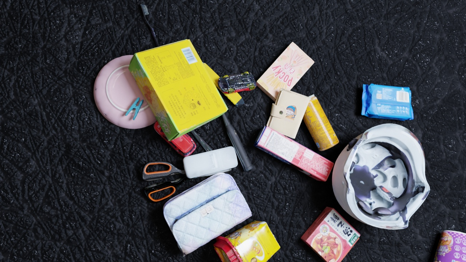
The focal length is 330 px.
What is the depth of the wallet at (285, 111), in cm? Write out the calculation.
Edge pixels: (295, 92), (280, 133)
True span ≈ 11.4 cm
Span in pixels = sqrt((295 - 280)^2 + (133 - 92)^2) = 44 px
Depth = focal length * true span / span in pixels = 330 * 11.4 / 44 = 85.5 cm
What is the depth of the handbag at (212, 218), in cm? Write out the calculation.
Edge pixels: (171, 231), (240, 191)
True span ≈ 19.4 cm
Span in pixels = sqrt((240 - 171)^2 + (231 - 191)^2) = 80 px
Depth = focal length * true span / span in pixels = 330 * 19.4 / 80 = 80.0 cm
